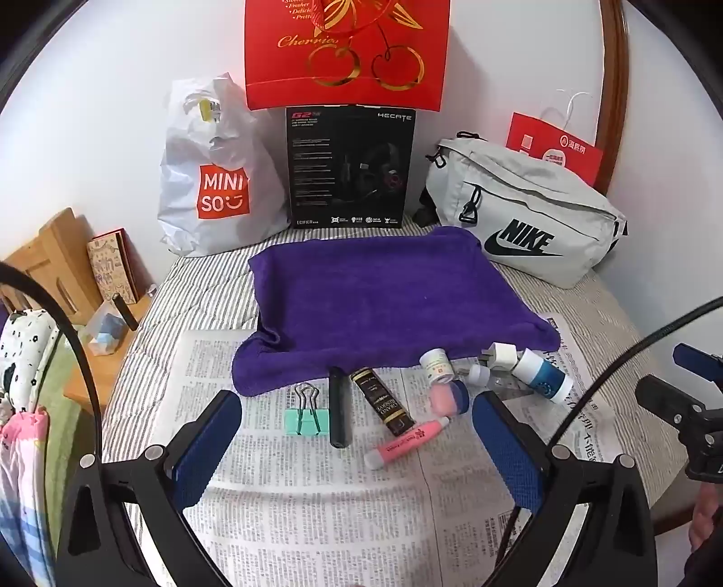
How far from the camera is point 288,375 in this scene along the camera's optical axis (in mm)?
271

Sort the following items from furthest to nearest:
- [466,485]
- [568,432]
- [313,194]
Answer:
1. [313,194]
2. [568,432]
3. [466,485]

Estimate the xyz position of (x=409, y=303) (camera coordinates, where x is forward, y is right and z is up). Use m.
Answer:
(0.363, 0.069, 0.013)

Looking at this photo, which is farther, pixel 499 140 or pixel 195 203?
pixel 499 140

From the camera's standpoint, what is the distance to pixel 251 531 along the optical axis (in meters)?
0.165

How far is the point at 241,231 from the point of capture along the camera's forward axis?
1.369ft

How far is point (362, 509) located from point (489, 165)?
0.488 meters

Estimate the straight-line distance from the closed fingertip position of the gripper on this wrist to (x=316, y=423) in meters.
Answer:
0.130

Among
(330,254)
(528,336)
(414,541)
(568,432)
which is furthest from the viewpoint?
(330,254)

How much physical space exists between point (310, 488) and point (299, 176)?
0.449 m

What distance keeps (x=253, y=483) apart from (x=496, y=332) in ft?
0.966

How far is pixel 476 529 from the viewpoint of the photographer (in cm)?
16.9

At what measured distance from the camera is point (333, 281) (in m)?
0.390

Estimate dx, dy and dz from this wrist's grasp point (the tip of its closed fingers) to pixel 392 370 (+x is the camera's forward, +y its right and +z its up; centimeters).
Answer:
(16.4, 3.8, -2.7)

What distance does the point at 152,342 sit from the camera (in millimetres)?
302

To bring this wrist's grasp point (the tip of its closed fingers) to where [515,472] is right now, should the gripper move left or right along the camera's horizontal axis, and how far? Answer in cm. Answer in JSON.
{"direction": "right", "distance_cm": 5.0}

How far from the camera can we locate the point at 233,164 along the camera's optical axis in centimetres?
31.4

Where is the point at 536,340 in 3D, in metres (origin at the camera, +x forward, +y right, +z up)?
(0.305, 0.232, -0.035)

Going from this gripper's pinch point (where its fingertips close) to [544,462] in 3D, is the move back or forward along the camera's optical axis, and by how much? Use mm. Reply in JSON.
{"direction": "back", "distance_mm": 72}

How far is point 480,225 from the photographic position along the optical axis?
41.7 centimetres

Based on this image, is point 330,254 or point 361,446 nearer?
point 361,446

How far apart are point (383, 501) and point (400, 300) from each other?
0.250 m

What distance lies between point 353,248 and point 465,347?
0.222 metres

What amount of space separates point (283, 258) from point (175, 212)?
21.6cm

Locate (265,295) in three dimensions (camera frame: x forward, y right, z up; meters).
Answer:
(0.325, -0.112, 0.022)

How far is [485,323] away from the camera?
34.2 centimetres

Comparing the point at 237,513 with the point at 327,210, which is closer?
the point at 237,513
